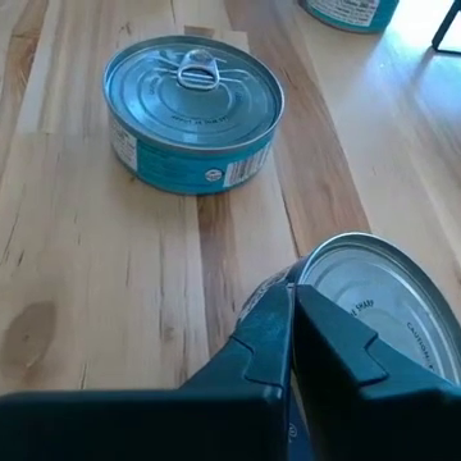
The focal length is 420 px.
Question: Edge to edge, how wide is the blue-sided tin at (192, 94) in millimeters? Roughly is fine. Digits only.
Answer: 78

